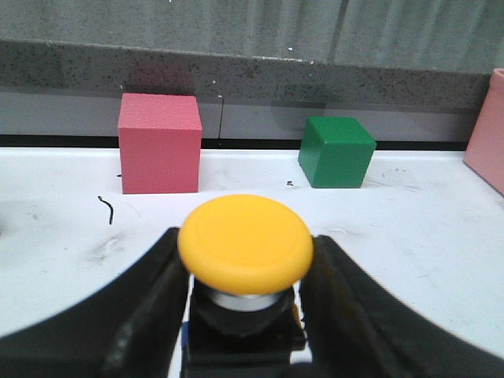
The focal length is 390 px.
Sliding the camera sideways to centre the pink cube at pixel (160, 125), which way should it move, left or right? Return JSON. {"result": "left"}
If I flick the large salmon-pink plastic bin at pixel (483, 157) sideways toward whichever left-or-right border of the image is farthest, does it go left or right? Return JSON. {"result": "left"}
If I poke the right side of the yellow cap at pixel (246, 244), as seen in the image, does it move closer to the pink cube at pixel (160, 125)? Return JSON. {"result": "yes"}
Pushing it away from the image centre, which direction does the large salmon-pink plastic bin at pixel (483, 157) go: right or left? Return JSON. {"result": "right"}
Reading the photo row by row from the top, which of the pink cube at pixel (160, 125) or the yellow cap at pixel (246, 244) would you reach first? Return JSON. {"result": "the pink cube"}
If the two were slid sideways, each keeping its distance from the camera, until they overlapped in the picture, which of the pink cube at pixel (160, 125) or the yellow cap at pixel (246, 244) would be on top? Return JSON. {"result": "the yellow cap"}
